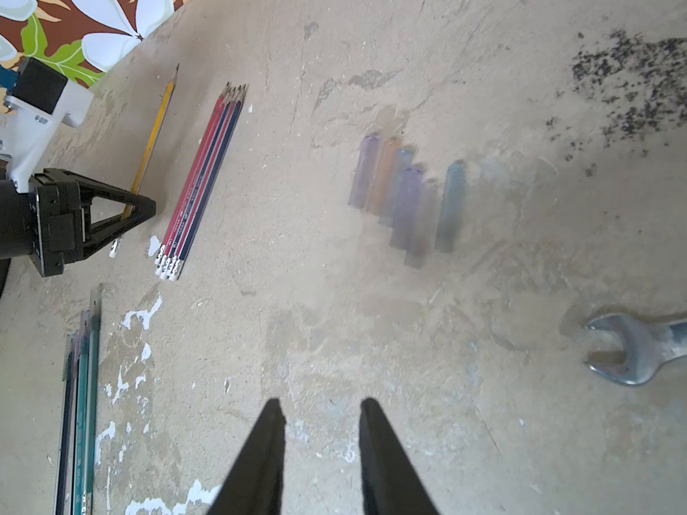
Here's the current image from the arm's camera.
Along the gripper's axis, how far is the wrench ahead of the jaws?
[A] 2.3 inches
[B] 1.6 inches
=> B
Estimate how far the wrench sits to the left or right of the gripper tips.
[A] left 5.6 inches
[B] right 5.6 inches
=> B
